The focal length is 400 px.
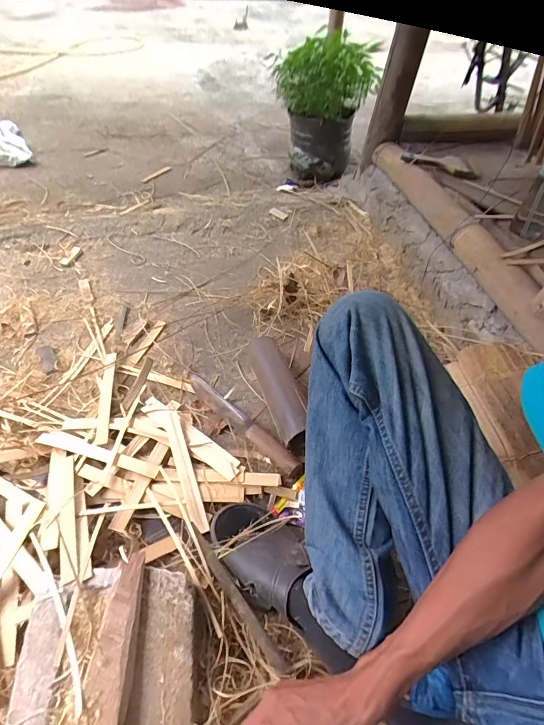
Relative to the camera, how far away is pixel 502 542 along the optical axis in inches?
13.22

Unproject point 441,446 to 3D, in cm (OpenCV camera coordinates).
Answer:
(17.9, 8.9, 42.1)

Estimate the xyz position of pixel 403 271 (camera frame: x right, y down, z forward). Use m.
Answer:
(0.367, -0.254, 1.109)

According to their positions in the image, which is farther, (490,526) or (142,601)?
(142,601)

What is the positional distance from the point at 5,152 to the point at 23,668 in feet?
5.243

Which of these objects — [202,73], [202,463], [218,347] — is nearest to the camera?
[202,463]

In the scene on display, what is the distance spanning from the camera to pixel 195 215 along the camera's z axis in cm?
120.2

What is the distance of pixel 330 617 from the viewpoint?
1.571 ft

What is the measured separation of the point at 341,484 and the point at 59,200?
132.1cm

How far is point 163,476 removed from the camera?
2.157 ft

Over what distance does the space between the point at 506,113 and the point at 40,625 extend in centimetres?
172.8

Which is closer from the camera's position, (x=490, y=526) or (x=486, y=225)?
(x=490, y=526)

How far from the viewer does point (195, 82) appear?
1.950m

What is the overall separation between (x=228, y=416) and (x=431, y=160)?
885 millimetres

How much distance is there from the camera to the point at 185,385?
82.1 centimetres

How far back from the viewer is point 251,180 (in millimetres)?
1472

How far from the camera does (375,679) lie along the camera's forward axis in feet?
1.136

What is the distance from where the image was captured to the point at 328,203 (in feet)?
4.194

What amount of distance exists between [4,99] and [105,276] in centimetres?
144.8

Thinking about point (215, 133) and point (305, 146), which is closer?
point (305, 146)

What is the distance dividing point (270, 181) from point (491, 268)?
0.916m

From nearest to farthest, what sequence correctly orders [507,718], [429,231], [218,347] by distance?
[507,718]
[218,347]
[429,231]

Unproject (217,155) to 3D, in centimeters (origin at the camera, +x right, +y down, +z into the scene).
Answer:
(-21.5, -82.1, 157.8)
